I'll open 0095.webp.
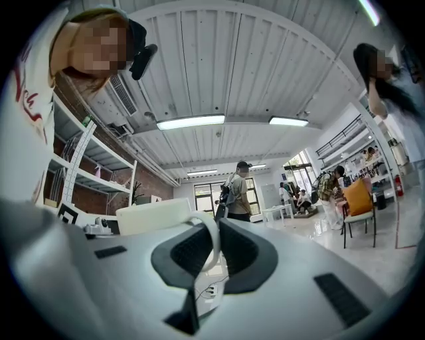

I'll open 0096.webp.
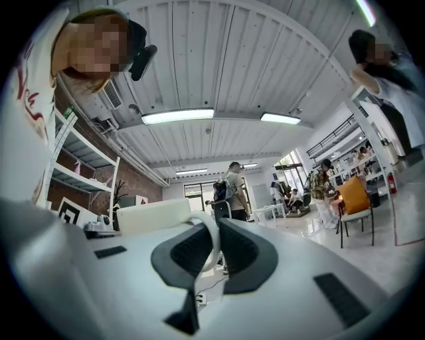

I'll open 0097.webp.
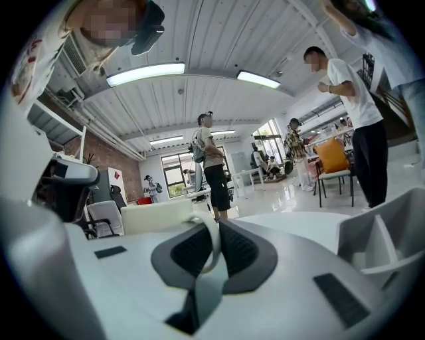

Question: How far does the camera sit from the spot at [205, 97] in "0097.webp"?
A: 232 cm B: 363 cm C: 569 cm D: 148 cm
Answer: A

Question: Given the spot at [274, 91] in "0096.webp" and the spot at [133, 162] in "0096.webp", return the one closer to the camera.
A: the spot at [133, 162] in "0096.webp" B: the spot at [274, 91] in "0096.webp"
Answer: B

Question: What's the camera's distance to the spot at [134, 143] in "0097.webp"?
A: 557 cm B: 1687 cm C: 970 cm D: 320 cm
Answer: D

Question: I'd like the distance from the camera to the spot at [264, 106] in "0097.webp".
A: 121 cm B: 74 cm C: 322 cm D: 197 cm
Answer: C

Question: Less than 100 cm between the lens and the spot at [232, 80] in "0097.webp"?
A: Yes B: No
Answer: B

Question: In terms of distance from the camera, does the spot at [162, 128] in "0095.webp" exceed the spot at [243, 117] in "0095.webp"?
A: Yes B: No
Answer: B

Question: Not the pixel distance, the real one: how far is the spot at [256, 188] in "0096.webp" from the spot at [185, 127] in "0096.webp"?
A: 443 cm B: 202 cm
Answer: A

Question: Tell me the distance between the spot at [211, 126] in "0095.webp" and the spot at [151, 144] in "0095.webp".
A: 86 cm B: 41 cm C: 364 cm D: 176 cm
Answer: D

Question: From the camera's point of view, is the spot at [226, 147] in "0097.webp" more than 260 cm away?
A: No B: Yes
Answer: B

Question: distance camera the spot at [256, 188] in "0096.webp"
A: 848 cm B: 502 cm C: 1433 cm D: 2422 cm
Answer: B

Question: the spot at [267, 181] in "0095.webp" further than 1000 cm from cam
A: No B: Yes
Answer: A

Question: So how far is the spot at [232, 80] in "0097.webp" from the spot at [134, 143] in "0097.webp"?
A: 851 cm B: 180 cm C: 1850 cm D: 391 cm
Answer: D

